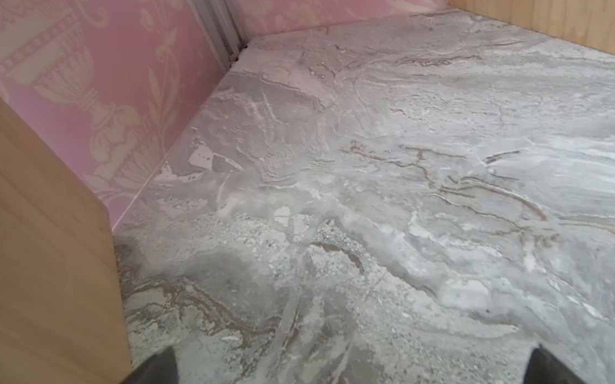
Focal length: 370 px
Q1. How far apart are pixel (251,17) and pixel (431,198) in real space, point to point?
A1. It comes to 0.376 meters.

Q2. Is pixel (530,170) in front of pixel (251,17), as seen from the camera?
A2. yes

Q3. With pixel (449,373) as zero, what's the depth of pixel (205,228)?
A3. It's 0.108 meters farther away.

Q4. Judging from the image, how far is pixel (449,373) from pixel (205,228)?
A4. Approximately 0.178 meters.

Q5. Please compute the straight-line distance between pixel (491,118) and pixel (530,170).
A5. About 0.053 meters apart.

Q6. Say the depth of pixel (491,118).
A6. Around 0.249 meters.

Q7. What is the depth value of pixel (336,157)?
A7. It's about 0.276 meters away.

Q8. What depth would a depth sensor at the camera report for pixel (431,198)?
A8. That's 0.224 meters.

